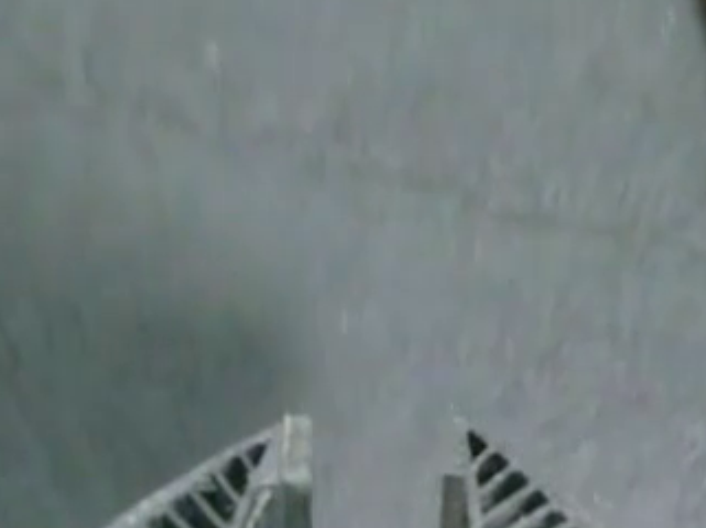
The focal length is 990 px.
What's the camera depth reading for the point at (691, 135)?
186 mm

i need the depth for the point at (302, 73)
191 mm

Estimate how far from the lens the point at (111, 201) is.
185 mm

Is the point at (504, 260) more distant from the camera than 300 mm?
No

